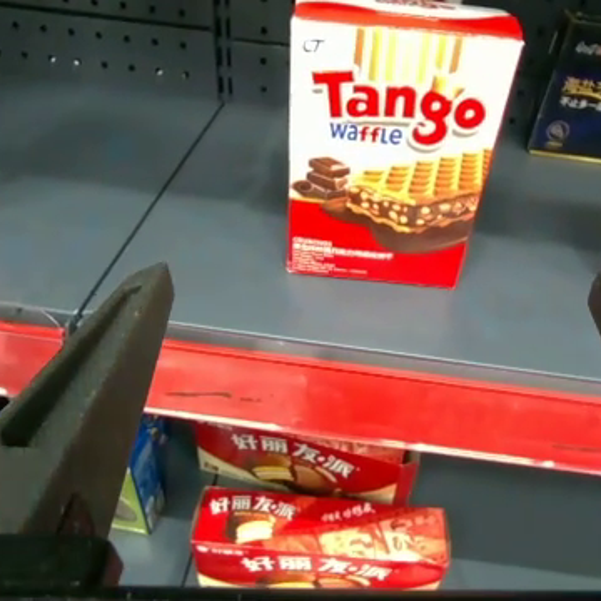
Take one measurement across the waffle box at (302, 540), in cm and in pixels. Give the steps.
Actual size ≈ 23.1 cm
Edge pixels: (192, 535), (447, 548)
Apparent size = √((447 - 192)² + (548 - 535)²) = 255 px
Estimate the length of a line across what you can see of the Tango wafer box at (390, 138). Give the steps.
Actual size ≈ 9.3 cm
Edge pixels: (291, 130), (491, 148)
Apparent size = √((491 - 291)² + (148 - 130)²) = 201 px
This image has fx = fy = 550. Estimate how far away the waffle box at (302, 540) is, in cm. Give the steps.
Depth = focal length × actual size / apparent size = 550 × 23.1 / 255 = 49.8 cm
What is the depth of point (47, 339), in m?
0.271
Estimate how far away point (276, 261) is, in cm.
31.6
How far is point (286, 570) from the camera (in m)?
0.494
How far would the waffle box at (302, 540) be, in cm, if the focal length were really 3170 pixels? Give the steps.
Depth = focal length × actual size / apparent size = 3170 × 23.1 / 255 = 287.2 cm
